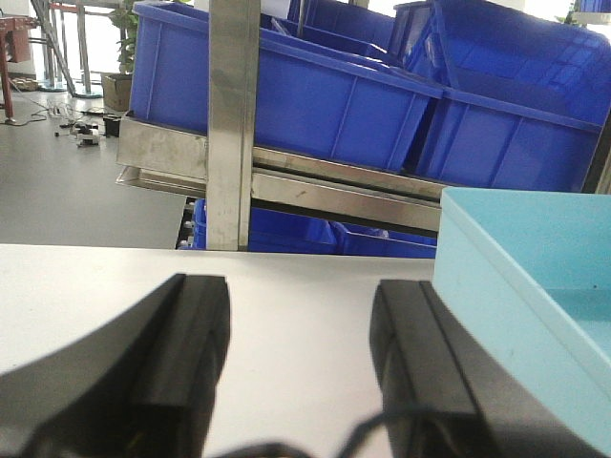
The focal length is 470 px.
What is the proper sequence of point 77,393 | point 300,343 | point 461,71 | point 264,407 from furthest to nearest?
point 461,71, point 300,343, point 264,407, point 77,393

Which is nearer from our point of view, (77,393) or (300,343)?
(77,393)

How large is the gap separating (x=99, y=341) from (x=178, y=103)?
0.620 m

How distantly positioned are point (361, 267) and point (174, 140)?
1.080ft

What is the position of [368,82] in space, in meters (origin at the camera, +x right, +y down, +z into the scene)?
(0.111, -0.187, 0.707)

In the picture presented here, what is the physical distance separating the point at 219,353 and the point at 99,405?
3.6 centimetres

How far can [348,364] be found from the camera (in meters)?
0.486

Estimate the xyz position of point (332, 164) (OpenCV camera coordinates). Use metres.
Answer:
(0.059, -0.066, 0.717)

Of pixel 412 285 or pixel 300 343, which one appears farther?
pixel 300 343

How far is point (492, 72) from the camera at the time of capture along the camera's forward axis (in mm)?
1105

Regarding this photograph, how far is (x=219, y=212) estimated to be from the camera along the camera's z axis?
653mm

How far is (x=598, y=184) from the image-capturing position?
2.431 ft

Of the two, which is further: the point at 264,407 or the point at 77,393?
the point at 264,407

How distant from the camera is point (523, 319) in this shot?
0.983 ft

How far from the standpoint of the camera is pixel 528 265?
497mm

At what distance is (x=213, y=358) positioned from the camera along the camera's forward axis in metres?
0.095

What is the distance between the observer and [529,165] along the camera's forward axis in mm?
794

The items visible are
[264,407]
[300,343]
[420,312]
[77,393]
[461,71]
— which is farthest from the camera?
[461,71]

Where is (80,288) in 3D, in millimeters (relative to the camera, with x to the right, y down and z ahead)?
(-249, 95, 555)

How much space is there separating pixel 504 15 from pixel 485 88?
16.7 cm

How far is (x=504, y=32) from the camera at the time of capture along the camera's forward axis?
1.068m

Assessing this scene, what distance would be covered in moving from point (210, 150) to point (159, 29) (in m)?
0.171
